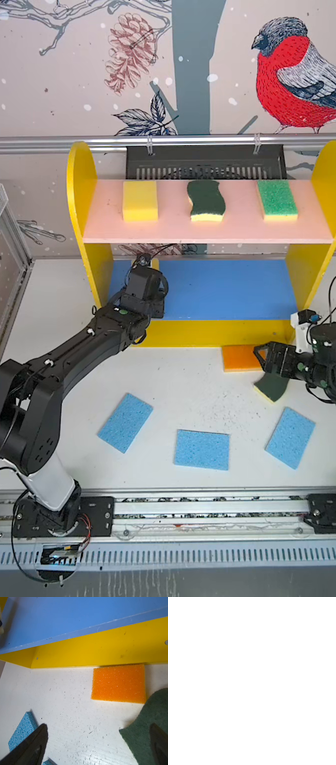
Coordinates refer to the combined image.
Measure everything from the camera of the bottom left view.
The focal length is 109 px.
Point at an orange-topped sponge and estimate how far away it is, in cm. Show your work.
Location: (118, 684)
Edges: (92, 686), (145, 683)
Size in the image = sqrt((145 - 92)**2 + (686 - 683)**2) = 53 px
Real size ~ 11.3 cm
Distance from the camera = focal length * real size / size in the image = 109 * 11.3 / 53 = 23.2 cm
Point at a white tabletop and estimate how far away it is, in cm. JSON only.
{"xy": [69, 705], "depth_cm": 29.5}
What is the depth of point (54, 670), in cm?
36.9
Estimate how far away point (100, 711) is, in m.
0.248
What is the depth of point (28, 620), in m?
0.228
